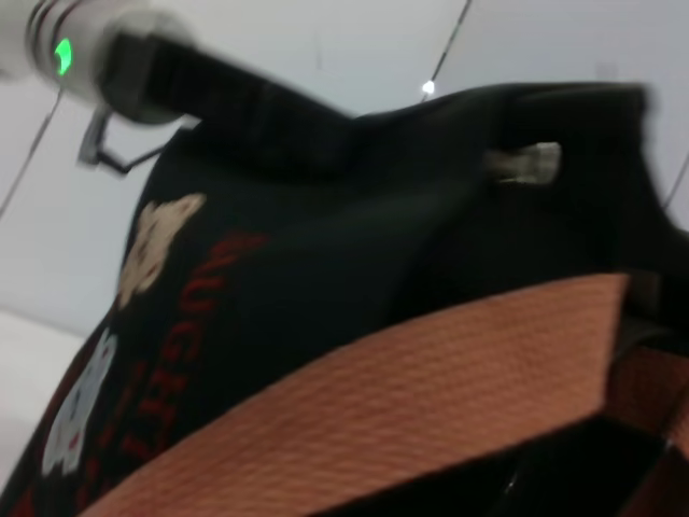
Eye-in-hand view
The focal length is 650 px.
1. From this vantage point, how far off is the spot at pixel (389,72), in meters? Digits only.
0.824
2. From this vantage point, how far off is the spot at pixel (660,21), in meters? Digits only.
0.636
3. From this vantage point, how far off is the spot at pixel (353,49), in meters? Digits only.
0.797
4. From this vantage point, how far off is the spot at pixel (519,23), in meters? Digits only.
0.771
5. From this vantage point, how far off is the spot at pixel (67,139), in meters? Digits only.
0.670
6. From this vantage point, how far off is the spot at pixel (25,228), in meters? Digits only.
0.670
